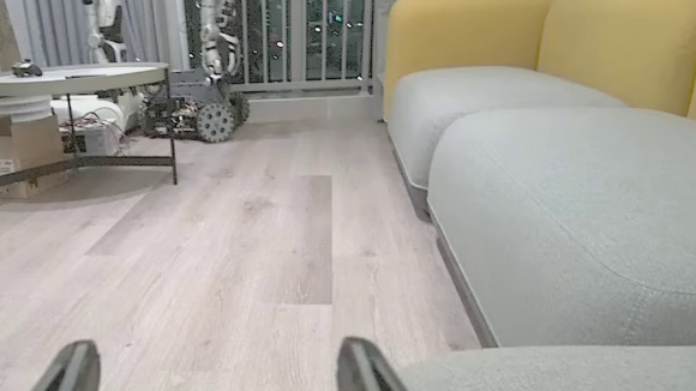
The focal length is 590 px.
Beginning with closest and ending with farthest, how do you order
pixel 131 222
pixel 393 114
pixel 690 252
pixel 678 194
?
pixel 690 252
pixel 678 194
pixel 131 222
pixel 393 114

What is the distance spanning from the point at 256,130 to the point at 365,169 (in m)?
1.08

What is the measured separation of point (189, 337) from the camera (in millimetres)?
1205

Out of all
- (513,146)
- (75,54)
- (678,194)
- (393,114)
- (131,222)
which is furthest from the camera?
(75,54)

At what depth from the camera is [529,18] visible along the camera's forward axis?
2769 mm

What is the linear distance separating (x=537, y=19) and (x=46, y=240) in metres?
2.15

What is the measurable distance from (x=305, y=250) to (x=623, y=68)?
1.09m

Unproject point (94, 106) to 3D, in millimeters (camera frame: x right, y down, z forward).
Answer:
(-1294, -471, 2967)

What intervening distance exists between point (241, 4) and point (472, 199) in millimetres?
2796

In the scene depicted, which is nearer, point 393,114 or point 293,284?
point 293,284

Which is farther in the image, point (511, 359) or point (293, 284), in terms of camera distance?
point (293, 284)

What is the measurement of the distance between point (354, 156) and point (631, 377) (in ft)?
7.61

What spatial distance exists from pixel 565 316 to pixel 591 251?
0.09 metres

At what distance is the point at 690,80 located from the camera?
1.75 m

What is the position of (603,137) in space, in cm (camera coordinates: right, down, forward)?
(47.5, -10.4, 129.7)

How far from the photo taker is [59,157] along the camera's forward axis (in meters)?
2.38

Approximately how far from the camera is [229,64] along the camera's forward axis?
10.794 feet

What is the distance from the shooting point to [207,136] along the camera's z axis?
10.445 feet

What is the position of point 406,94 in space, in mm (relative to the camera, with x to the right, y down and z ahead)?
(206, -375, 2425)

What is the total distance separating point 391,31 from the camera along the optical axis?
2.93 m

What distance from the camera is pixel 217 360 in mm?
1125

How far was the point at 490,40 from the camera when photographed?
280.2 centimetres

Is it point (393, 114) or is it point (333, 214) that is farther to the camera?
point (393, 114)
